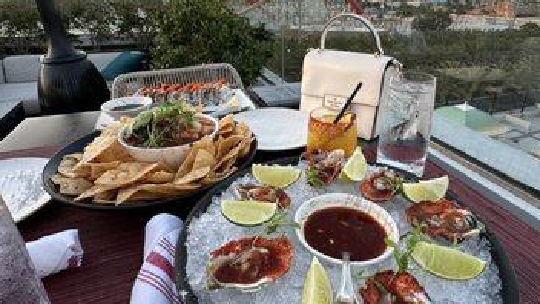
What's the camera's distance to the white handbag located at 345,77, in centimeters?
Depth: 70.9 cm.
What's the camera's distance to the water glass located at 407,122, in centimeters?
Depth: 58.3 cm.
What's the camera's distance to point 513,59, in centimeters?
Depth: 95.5 cm.
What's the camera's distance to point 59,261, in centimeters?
Depth: 42.8 cm.
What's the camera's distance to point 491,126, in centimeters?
Depth: 102.5 cm.
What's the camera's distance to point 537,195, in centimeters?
Depth: 89.4 cm.
